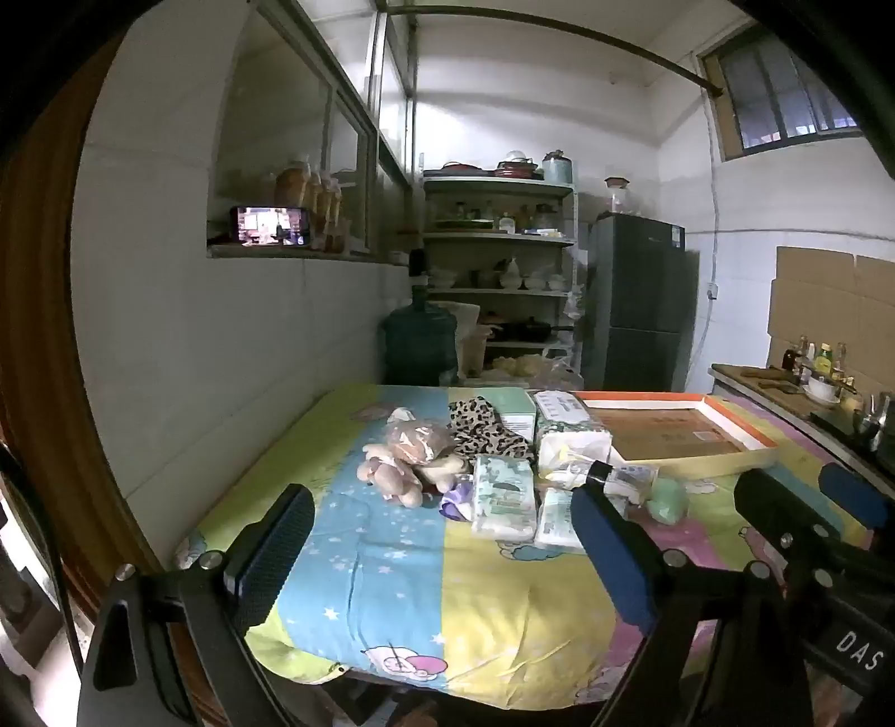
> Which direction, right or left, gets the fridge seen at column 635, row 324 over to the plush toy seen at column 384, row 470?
Left.
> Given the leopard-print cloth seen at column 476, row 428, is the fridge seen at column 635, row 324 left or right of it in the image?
Right.
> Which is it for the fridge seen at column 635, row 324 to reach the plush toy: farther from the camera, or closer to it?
Closer.
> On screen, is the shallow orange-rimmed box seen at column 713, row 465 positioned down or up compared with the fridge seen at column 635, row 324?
Down.
